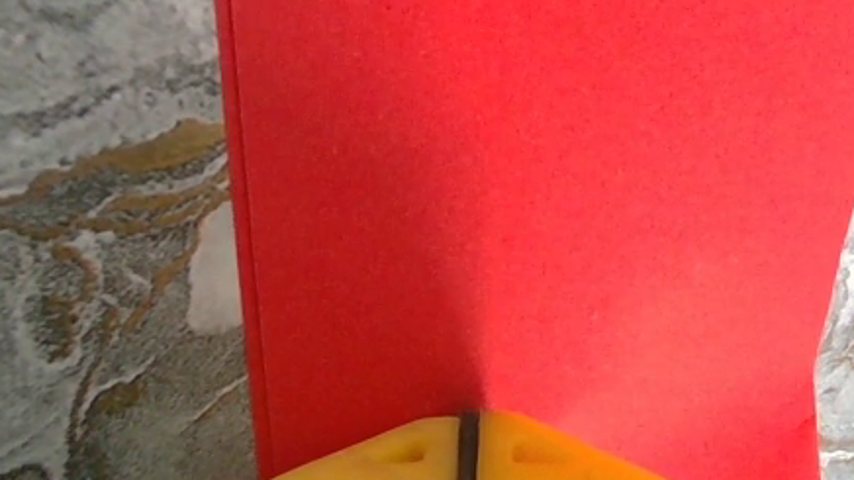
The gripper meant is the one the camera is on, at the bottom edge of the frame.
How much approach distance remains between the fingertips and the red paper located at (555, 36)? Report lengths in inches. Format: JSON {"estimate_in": 0.4}
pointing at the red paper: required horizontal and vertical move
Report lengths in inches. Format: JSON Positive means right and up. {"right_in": 0.4, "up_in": 2.0}
